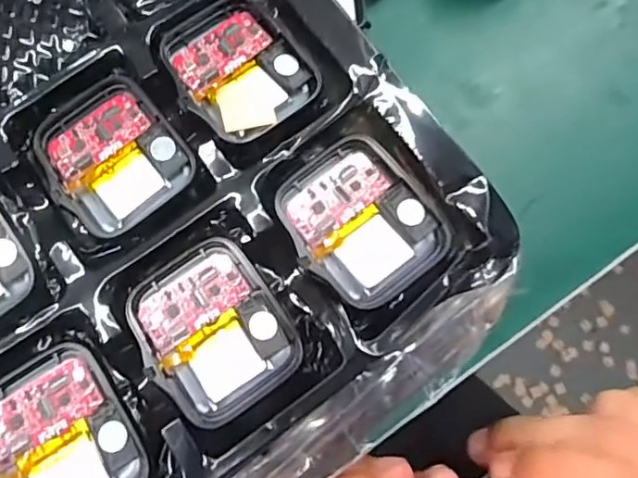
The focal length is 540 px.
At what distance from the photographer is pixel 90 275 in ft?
0.467

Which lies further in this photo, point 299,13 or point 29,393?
point 299,13

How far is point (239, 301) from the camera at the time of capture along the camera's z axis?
15.3 centimetres

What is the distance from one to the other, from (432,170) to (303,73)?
46 mm

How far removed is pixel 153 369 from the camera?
0.143m

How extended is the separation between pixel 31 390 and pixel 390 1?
254 millimetres

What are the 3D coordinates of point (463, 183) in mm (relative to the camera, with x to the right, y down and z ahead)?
(37, -16, 159)

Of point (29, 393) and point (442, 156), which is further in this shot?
point (442, 156)

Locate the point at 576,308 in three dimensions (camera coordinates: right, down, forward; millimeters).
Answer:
(424, 107, 1077)

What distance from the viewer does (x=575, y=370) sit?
1045mm

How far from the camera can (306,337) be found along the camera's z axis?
158mm

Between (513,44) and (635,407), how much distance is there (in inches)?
6.91

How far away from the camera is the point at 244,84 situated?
15.7cm

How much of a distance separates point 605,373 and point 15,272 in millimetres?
1075

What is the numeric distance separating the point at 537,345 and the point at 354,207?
3.147 ft

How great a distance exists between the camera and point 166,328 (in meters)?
0.148

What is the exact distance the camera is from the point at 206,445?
142 millimetres

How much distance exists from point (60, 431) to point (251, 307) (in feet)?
0.194

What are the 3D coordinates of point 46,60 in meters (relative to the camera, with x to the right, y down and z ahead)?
(-0.086, -0.056, 0.152)

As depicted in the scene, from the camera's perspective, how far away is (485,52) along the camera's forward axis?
0.295m
